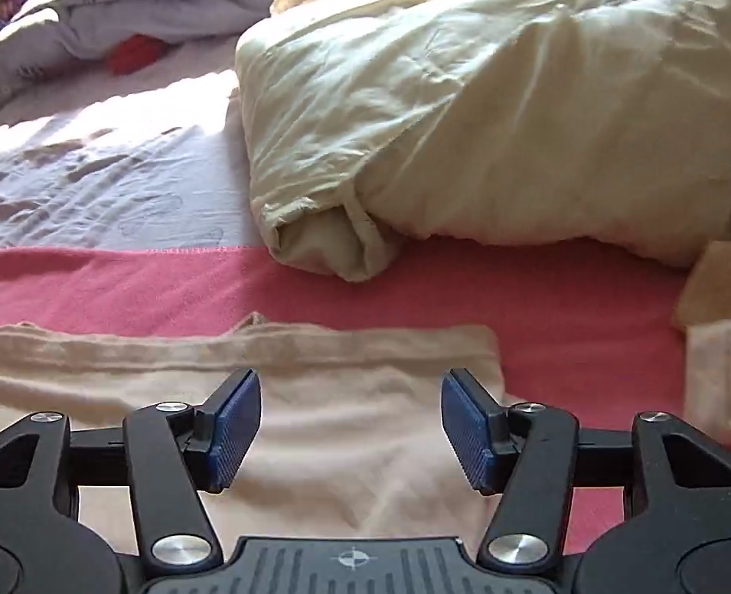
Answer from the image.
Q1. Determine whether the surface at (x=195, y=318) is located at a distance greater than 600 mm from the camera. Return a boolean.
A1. false

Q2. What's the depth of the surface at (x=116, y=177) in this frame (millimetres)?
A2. 495 mm

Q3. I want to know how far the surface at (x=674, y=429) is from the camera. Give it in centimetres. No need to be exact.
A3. 8 cm

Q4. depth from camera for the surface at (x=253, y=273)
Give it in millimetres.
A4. 335 mm

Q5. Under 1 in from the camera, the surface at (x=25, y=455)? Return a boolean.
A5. false

